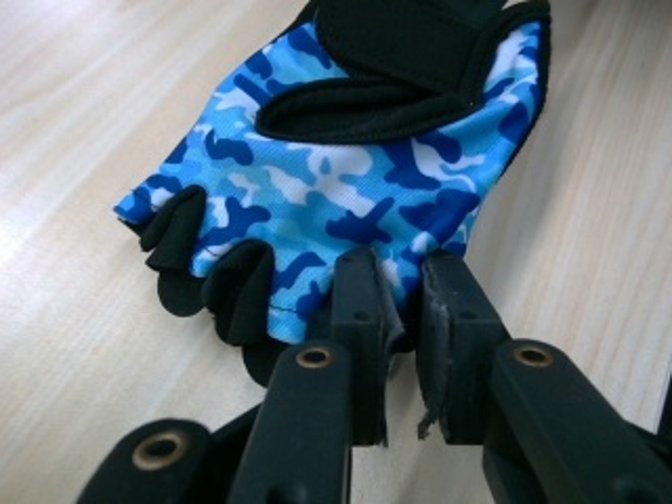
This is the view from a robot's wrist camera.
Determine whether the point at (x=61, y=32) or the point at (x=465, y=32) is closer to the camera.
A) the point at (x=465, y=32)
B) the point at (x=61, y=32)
A
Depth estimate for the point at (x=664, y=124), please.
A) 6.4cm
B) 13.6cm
B
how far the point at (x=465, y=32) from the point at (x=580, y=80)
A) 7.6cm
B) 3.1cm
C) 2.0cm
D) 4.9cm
A
